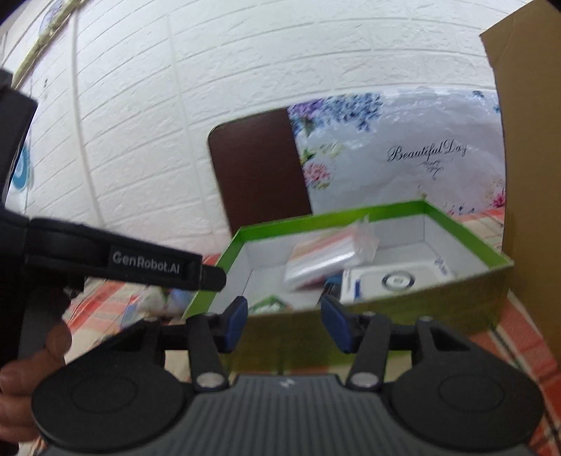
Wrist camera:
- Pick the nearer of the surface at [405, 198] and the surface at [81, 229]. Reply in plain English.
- The surface at [81, 229], it seems.
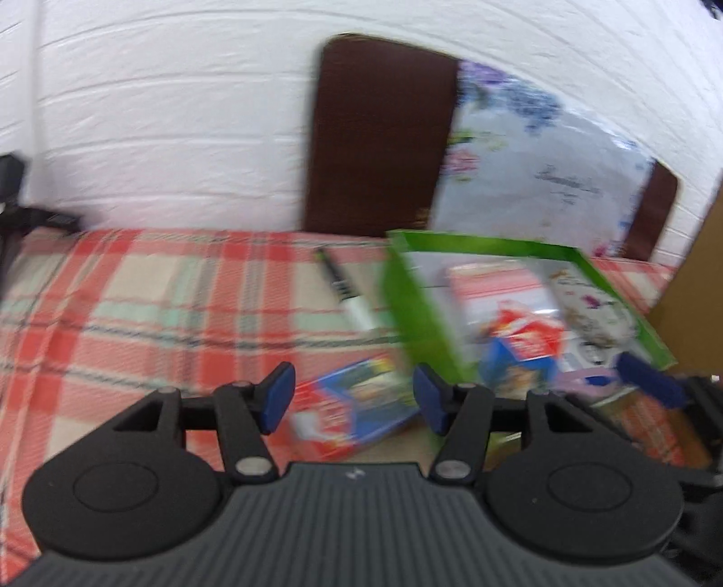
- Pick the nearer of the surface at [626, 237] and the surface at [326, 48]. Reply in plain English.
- The surface at [326, 48], it seems.
